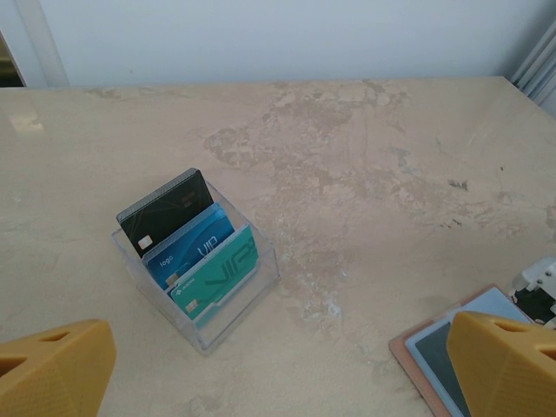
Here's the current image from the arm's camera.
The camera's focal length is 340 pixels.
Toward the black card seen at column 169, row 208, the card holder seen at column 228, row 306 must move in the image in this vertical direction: up.
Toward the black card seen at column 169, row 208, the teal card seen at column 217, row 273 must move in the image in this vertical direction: up.
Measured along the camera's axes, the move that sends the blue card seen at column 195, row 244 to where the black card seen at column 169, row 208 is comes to 24 millimetres left, 32 millimetres up and 3 millimetres forward.
